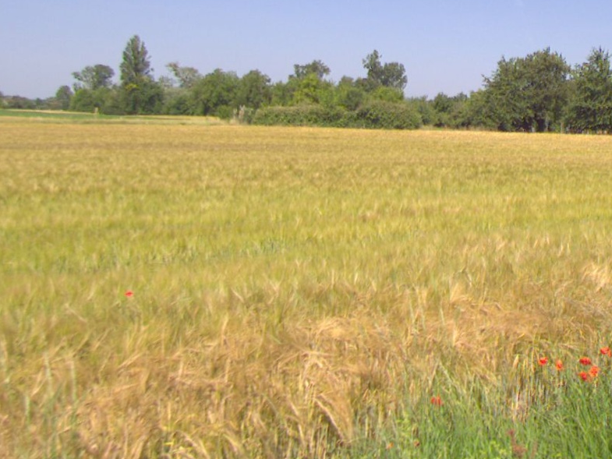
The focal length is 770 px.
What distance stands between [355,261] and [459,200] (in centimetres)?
658

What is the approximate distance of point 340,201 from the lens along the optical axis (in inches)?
543

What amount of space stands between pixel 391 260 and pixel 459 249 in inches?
41.1

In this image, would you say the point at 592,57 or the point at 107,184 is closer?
the point at 107,184

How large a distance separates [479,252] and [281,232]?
10.7ft

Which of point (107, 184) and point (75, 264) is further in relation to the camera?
point (107, 184)

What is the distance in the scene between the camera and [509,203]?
46.5 ft

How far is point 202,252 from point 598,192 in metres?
10.7

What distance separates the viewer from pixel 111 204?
526 inches

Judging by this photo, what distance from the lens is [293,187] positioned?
53.3 ft

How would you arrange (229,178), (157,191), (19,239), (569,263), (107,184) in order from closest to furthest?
(569,263) < (19,239) < (157,191) < (107,184) < (229,178)

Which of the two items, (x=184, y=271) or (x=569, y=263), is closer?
(x=569, y=263)

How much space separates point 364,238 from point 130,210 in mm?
4125

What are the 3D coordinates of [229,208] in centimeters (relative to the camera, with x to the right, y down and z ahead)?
(-118, -34, 1292)

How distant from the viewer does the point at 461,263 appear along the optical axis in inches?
298

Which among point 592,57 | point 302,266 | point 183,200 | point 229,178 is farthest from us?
point 592,57

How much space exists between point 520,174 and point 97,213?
13.8 m

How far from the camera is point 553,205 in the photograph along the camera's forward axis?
47.4 ft

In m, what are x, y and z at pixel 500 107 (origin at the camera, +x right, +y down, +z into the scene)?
(19.77, -11.77, 76.28)

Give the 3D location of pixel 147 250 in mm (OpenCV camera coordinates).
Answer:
(-1819, 217, 9668)

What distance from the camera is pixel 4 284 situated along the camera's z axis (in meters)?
7.82

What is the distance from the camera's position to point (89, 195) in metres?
14.4

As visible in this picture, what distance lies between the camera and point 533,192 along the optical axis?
673 inches
